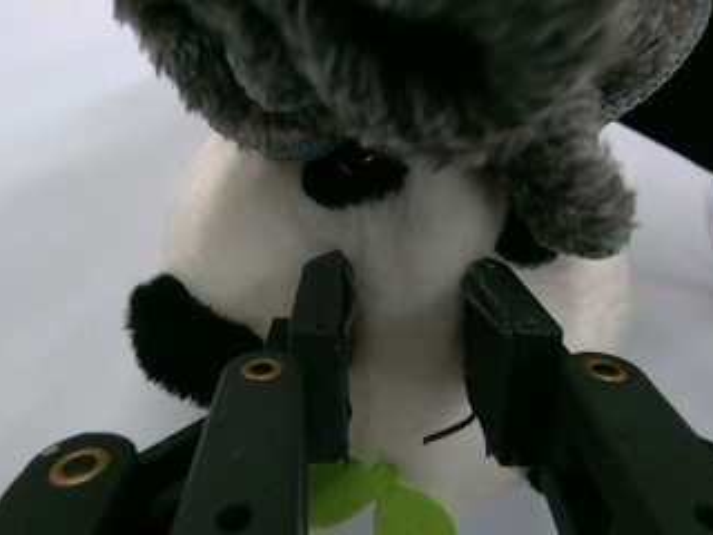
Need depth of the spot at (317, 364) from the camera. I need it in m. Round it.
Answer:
0.08 m.
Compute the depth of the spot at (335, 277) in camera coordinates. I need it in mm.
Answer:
93 mm.
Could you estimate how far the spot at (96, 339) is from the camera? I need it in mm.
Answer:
172 mm.
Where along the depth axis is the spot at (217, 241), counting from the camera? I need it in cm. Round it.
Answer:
12 cm.
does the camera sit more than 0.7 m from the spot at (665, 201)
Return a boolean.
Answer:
False
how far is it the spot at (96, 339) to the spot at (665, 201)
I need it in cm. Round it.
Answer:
43 cm.
